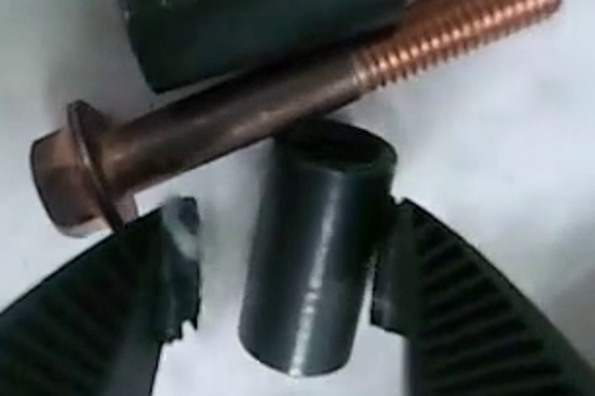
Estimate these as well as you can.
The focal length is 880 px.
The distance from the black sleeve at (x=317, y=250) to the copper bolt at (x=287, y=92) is 22 mm.
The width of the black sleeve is 17 mm.
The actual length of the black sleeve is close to 36 mm.
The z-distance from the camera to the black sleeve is 118 mm.
